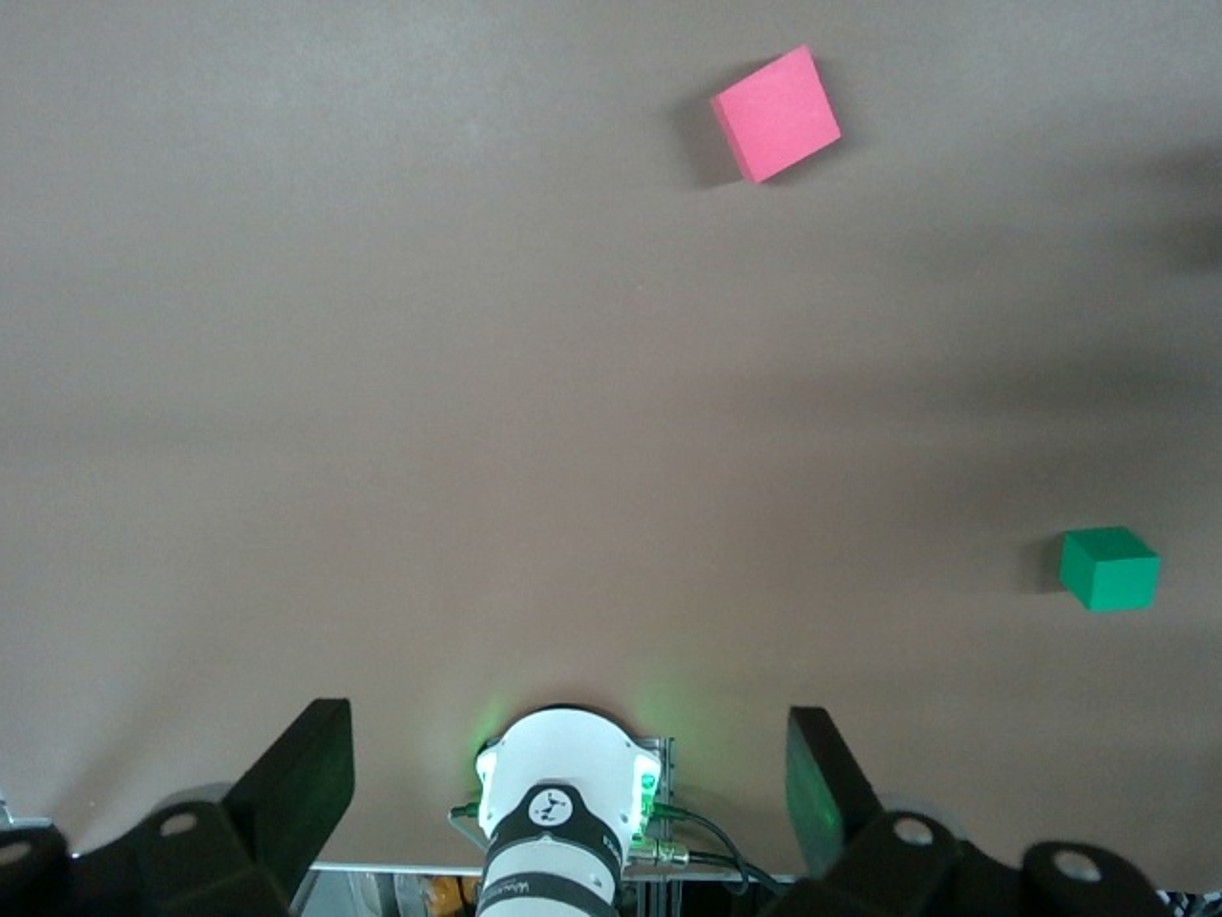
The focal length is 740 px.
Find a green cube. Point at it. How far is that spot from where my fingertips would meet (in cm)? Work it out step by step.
Where the fingertips would meet: pixel (570, 746), depth ~ 16.4 cm
Green cube: pixel (1110, 568), depth ~ 59.2 cm
Ahead = object depth - fingertip depth = 59.2 - 16.4 = 42.8 cm
Right of the fingertips ~ 40.9 cm
Down from the fingertips ~ 2.0 cm
Straight-line distance = sqrt(ahead**2 + right**2 + down**2) = sqrt(42.8**2 + 40.9**2 + 2.0**2) = 59.2 cm
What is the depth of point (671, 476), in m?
0.629
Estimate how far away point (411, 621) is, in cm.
70.1
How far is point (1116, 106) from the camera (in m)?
0.503
